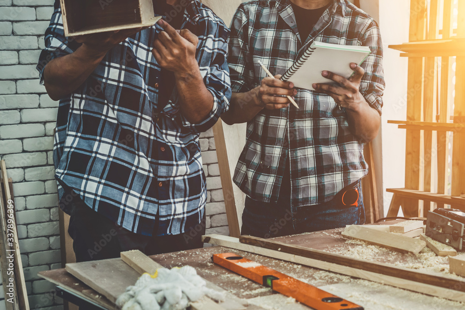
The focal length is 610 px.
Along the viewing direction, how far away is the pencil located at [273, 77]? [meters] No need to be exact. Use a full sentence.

Along the camera's viewing axis, the pencil located at [273, 77] is 1.9m out.

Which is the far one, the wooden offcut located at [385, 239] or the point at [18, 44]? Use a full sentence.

Comparing the wooden offcut located at [385, 239] with the point at [18, 44], the object at greater depth is the point at [18, 44].

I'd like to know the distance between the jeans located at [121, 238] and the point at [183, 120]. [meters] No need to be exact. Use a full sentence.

A string stretched from the jeans located at [121, 238] to the point at [183, 120] would measure 0.4m.

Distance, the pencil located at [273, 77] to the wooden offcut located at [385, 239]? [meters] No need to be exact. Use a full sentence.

A string stretched from the pencil located at [273, 77] to the wooden offcut located at [385, 239] would measure 0.6m.

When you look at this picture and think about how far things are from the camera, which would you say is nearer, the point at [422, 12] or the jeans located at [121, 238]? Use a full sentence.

Between the point at [422, 12] and the jeans located at [121, 238], the one closer to the camera is the jeans located at [121, 238].

